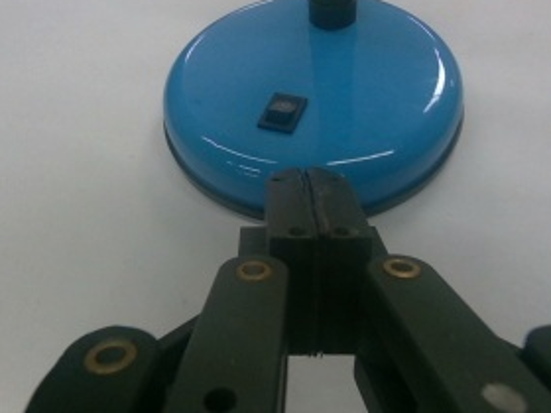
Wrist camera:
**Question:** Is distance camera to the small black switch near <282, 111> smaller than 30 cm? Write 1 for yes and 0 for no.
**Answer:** 1

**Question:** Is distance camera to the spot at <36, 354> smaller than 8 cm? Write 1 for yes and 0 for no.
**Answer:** 0

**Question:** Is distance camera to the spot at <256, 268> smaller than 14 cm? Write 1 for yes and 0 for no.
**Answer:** 1

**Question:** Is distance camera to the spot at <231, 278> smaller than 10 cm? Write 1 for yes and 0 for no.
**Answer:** 1

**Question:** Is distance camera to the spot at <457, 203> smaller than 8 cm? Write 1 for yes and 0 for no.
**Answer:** 0

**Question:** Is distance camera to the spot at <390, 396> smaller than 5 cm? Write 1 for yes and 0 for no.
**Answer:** 0

